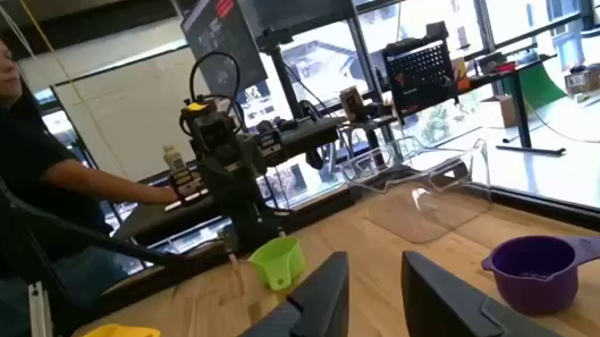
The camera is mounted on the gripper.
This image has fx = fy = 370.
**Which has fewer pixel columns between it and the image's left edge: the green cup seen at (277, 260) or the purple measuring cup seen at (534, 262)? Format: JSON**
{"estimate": "the green cup"}

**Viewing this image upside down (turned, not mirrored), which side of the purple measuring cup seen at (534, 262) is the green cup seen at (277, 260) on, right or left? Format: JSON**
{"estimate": "right"}

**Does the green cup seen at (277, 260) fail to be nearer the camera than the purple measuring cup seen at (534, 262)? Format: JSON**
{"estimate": "yes"}

